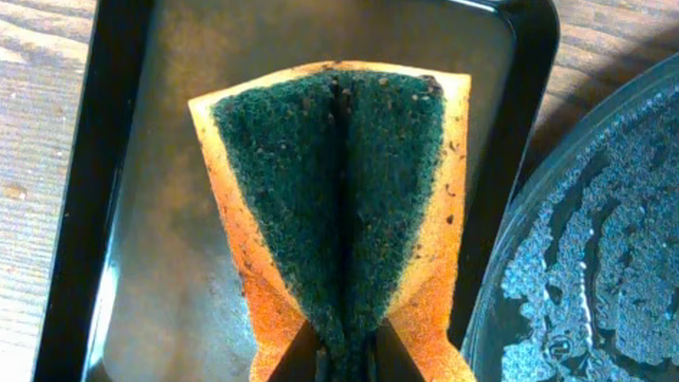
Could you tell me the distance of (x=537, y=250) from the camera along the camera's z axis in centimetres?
23.4

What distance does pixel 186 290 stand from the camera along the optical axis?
0.248 meters

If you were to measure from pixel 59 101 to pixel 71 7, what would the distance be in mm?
47

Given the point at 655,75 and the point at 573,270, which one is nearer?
the point at 655,75

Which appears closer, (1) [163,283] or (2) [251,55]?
(2) [251,55]

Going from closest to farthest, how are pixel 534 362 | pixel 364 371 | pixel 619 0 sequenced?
pixel 364 371 < pixel 619 0 < pixel 534 362

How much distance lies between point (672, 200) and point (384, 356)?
8.70 inches

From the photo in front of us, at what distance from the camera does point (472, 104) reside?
22.4cm

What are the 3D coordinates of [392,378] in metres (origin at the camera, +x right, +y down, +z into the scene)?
(0.008, 0.027, 0.068)

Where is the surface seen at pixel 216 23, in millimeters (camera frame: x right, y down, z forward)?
(-60, -81, 224)

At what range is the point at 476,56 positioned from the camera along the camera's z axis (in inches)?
8.69

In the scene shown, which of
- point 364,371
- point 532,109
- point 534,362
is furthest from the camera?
point 534,362

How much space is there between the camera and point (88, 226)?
224 millimetres

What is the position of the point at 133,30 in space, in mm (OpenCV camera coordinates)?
(-95, -74, 213)

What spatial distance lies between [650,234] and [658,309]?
0.040m

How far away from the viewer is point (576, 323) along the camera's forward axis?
240 mm

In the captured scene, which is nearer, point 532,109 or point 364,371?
point 364,371

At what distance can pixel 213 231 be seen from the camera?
0.242 metres

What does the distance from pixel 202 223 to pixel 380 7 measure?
13.9 centimetres

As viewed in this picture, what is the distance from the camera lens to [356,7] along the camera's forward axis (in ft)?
0.722

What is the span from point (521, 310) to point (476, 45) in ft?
0.445

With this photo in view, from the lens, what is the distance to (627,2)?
218 mm

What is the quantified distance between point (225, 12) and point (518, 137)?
0.149m
